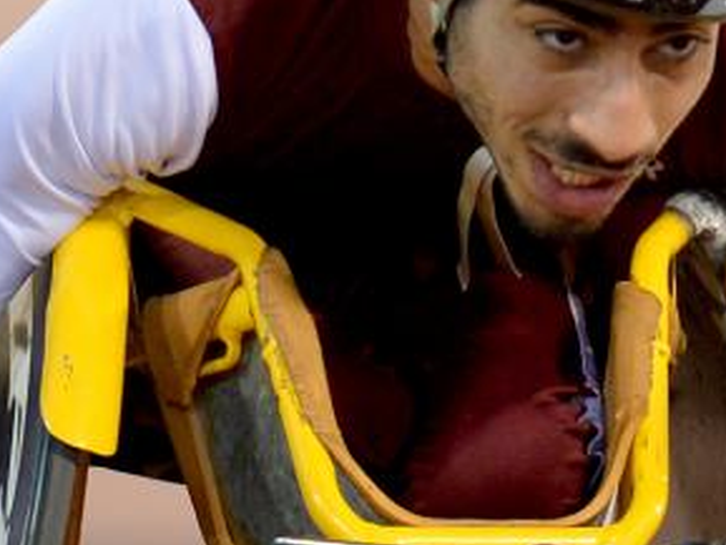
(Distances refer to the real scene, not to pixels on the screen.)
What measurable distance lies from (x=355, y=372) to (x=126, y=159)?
53 centimetres

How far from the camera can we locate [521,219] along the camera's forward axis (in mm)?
8257

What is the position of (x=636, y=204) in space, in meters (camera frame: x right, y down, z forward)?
(0.25, -0.06, 8.38)

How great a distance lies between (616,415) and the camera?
26.7ft

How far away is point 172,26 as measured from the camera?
25.7 ft

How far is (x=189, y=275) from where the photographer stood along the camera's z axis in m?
8.32

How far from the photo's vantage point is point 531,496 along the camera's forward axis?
27.2ft

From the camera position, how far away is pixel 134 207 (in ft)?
26.8

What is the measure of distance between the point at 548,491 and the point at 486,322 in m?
0.25

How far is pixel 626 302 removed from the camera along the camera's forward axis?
8.17m

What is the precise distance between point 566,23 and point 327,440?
0.61 meters

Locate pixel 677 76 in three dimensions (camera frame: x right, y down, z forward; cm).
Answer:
(26, -16, 766)

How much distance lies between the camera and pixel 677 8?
24.6 ft

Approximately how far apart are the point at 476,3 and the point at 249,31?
0.27 metres

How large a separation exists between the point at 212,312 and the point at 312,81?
30 centimetres

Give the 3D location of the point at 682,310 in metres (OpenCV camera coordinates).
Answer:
(0.30, 0.04, 8.64)

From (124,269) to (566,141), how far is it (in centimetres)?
69

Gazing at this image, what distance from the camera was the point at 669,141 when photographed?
8162mm
